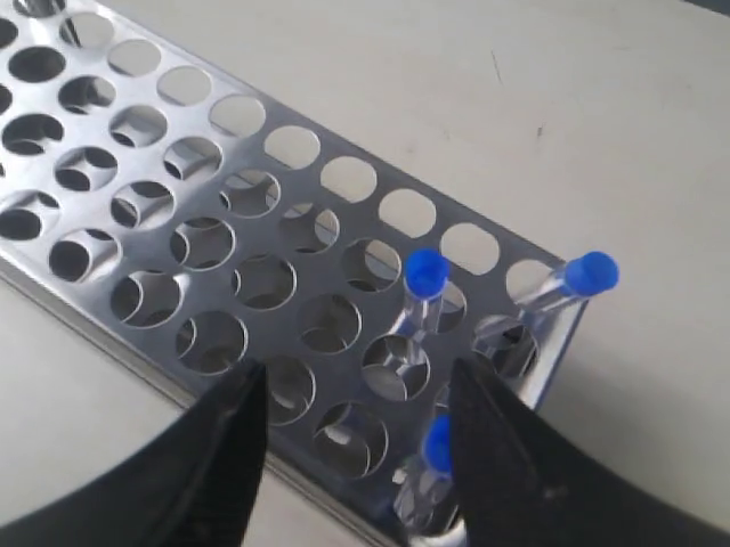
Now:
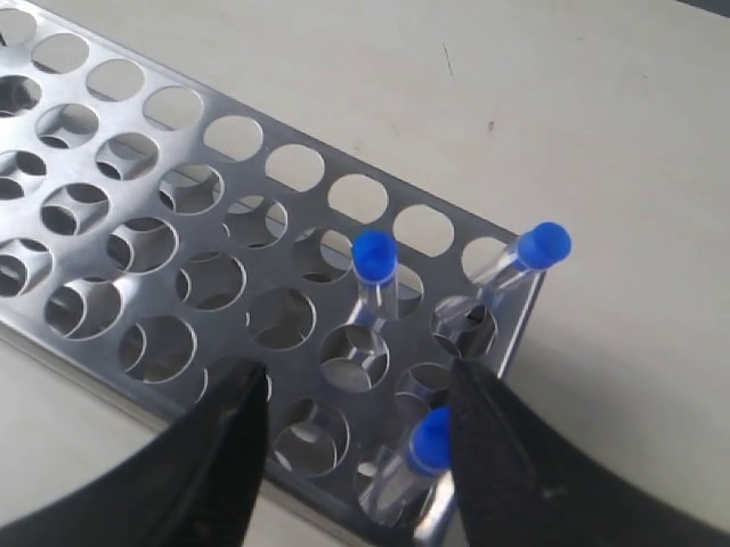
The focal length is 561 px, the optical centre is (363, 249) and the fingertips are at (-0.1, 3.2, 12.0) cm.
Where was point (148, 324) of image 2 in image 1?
[203, 317]
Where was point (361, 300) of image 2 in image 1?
[405, 311]
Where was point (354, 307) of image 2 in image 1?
[397, 317]
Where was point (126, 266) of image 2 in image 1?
[181, 260]
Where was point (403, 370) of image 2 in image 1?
[442, 383]
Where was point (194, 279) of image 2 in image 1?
[244, 278]
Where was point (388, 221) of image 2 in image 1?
[435, 237]
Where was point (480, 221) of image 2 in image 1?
[528, 245]
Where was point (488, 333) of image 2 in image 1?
[525, 352]
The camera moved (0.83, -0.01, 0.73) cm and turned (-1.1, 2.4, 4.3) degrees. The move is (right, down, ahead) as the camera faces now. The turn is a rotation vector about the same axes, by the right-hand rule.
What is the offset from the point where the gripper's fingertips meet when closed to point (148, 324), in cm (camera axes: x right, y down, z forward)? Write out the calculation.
Match in image 1: (203, 317)
Lens distortion: small
Without the rotation = (203, 317) rotated by (1.1, -2.4, -4.3) degrees = (183, 320)
Shift in x = 183 - 148 = 35 px
Pixels from centre = 183 - 363 = -180 px
Depth = (focal length × move right - pixels from centre × move ahead) / shift = (561 × 0.83 - (-180) × 0.73) / 35 = (465.63 - (-131.4)) / 35 = 597.03 / 35 = 17.1 cm
Right of the camera = (x - centre x) × depth / focal length = (148 - 363) × 17.1 / 561 = -6.6 cm
Down from the camera = (y - centre y) × depth / focal length = (324 - 249) × 17.1 / 561 = 2.3 cm
Offset = (right, down, depth) - fingertips = (-6.6, 2.3, 17.1) - (-0.1, 3.2, 12.0) = (-6.5, -0.9, 5.1) cm
Between the fingers? no
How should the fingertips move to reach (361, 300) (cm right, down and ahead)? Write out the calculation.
Match in image 1: (405, 311)
Lens distortion: small
Without the rotation = (405, 311) rotated by (1.1, -2.4, -4.3) degrees = (385, 298)
Shift in x = 385 - 361 = 24 px
Pixels from centre = 385 - 363 = 22 px
Depth = (focal length × move right - pixels from centre × move ahead) / shift = (561 × 0.83 - 22 × 0.73) / 24 = (465.63 - 16.06) / 24 = 449.57 / 24 = 18.7 cm
Right of the camera = (x - centre x) × depth / focal length = (361 - 363) × 18.7 / 561 = -0.1 cm
Down from the camera = (y - centre y) × depth / focal length = (300 - 249) × 18.7 / 561 = 1.7 cm
Offset = (right, down, depth) - fingertips = (-0.1, 1.7, 18.7) - (-0.1, 3.2, 12.0) = (0.0, -1.5, 6.7) cm
Between the fingers? no
